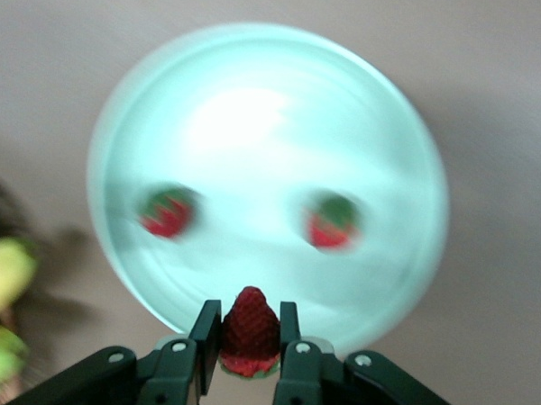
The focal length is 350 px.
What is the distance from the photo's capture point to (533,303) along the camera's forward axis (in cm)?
21.7

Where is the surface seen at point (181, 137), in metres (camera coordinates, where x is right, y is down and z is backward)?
(-0.054, -0.039, -0.211)

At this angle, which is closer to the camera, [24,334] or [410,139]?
[410,139]

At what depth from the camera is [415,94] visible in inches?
7.55

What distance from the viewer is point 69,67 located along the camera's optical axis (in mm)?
215

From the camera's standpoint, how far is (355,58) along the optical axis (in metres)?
0.167

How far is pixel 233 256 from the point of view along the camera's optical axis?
23.0 centimetres

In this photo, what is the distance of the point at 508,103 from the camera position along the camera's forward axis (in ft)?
0.611

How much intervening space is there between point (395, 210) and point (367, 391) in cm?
12.1

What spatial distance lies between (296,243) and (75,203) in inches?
6.14

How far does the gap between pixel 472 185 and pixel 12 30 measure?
11.50 inches

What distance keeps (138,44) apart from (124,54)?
0.035 feet

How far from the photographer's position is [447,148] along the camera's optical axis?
0.198 meters

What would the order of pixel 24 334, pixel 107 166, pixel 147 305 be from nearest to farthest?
1. pixel 107 166
2. pixel 147 305
3. pixel 24 334

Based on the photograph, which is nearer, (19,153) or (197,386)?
(197,386)

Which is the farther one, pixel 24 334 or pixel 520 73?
pixel 24 334

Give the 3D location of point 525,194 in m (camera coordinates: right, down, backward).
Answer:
(0.147, -0.004, -0.199)

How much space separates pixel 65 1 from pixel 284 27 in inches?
5.12

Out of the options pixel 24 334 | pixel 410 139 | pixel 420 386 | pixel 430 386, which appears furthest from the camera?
pixel 24 334

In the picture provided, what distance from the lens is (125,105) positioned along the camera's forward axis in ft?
0.626

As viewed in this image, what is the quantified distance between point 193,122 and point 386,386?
0.550ft

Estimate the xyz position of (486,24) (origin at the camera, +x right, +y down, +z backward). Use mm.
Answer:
(111, -91, -177)

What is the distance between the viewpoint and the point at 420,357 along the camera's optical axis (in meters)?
0.240
